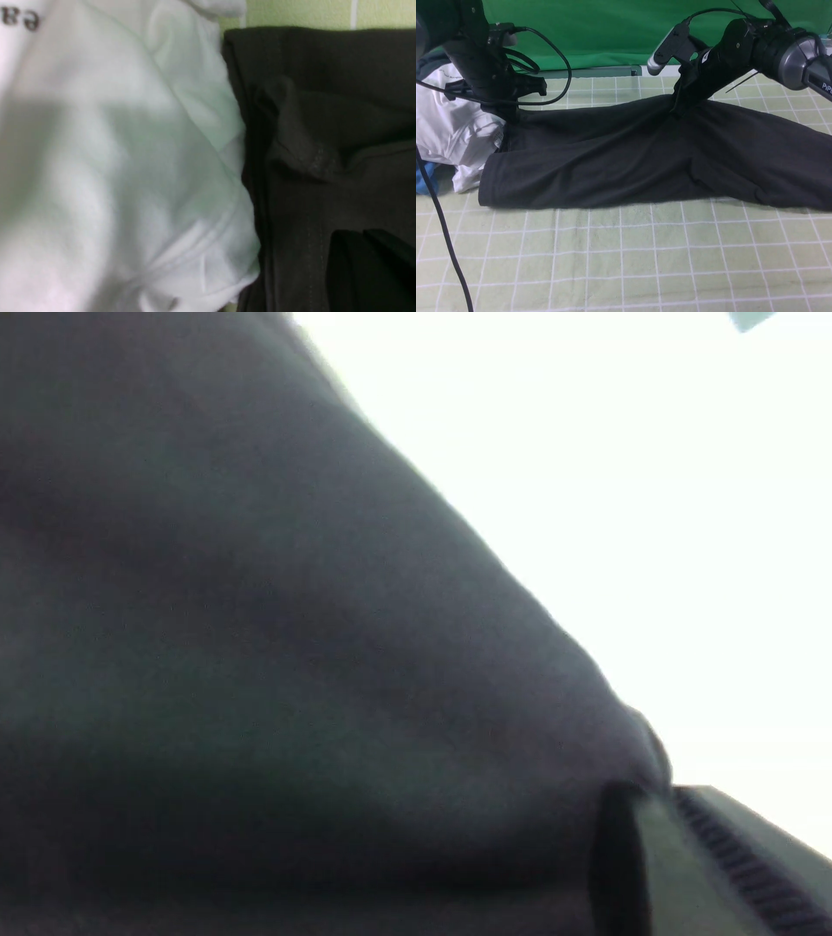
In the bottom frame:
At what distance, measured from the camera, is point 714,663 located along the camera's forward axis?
0.173 m

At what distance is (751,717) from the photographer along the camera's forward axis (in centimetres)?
17.3

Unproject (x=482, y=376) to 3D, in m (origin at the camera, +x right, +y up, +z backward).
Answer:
(0.014, 0.053, -0.169)

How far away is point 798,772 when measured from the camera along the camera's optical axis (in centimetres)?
17.3

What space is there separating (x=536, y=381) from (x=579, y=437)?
0.050 feet

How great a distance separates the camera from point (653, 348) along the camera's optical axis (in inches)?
7.26

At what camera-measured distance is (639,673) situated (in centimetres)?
16.7

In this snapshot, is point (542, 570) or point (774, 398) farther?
point (774, 398)

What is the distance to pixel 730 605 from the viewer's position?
17.7 cm

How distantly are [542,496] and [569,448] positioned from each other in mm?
13

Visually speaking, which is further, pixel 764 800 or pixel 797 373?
pixel 797 373

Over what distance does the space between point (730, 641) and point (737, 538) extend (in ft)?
0.079

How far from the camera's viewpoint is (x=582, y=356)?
0.178 metres

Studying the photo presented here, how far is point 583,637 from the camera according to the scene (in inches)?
6.47

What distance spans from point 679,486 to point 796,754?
0.063m

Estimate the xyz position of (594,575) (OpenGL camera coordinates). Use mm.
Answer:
(38, 10, -168)

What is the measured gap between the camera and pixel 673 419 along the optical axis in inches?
7.17

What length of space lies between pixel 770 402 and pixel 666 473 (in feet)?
0.120

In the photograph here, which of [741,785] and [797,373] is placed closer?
[741,785]

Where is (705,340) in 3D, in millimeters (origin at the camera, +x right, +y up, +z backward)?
(68, 66, -190)

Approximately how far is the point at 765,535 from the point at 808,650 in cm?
2.8
